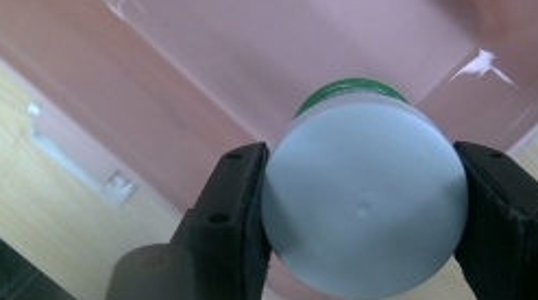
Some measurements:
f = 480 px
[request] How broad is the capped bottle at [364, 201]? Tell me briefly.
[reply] The capped bottle at [364, 201] is approximately 0.039 meters in width.
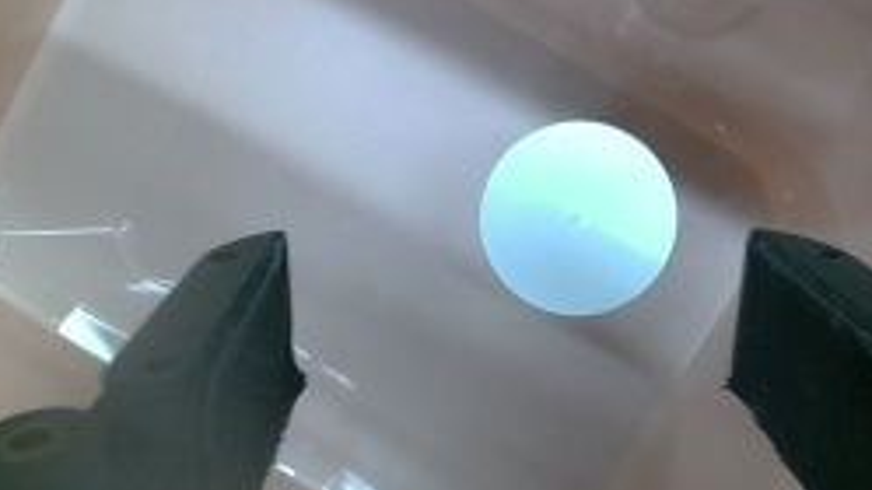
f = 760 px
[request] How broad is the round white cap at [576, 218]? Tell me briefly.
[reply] The round white cap at [576, 218] is approximately 0.039 meters in width.
